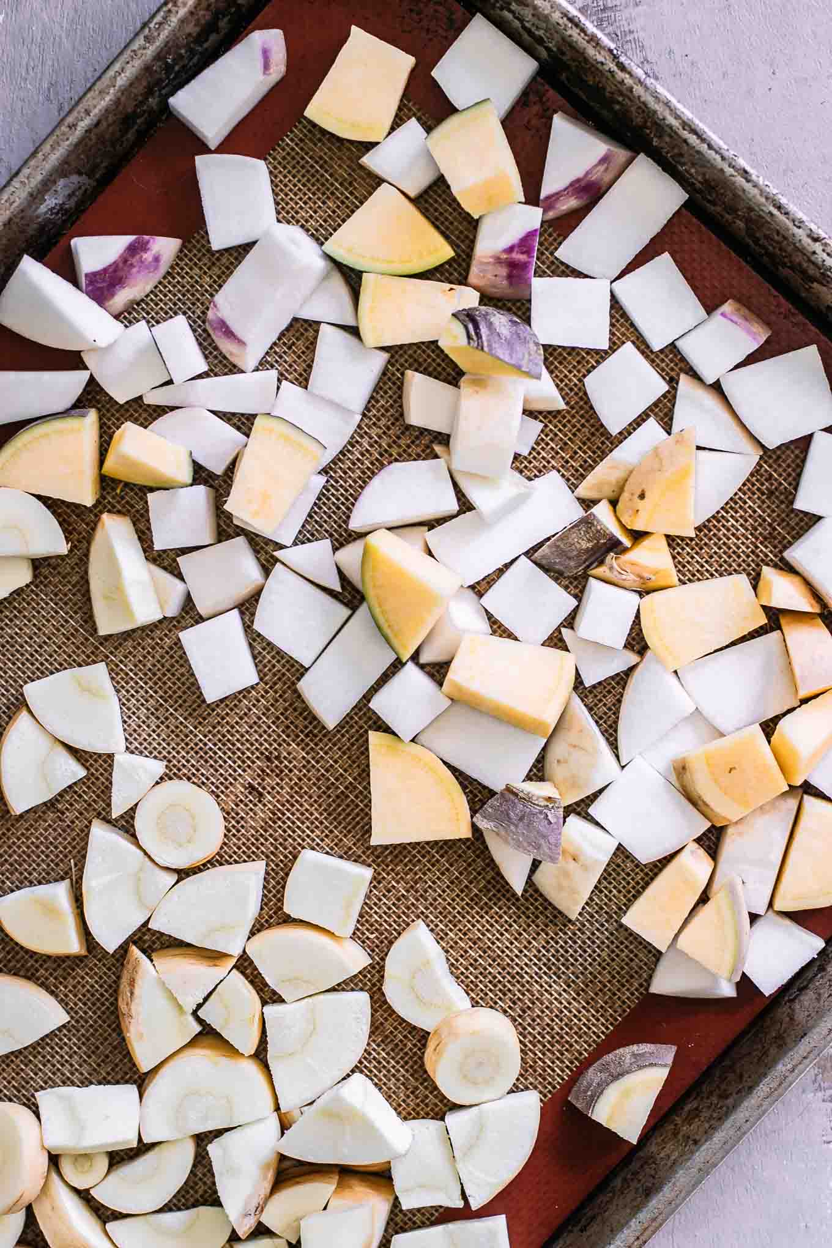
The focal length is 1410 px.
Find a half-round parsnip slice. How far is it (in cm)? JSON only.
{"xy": [204, 1091], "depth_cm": 46.1}
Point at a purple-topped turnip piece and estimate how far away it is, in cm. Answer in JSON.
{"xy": [265, 293], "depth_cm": 44.9}
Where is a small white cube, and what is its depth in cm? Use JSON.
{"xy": [659, 301], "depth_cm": 45.5}
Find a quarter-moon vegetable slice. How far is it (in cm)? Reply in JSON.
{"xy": [348, 1127], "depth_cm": 45.6}
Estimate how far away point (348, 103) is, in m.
0.446
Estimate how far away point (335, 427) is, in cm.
45.5
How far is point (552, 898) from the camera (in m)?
0.463
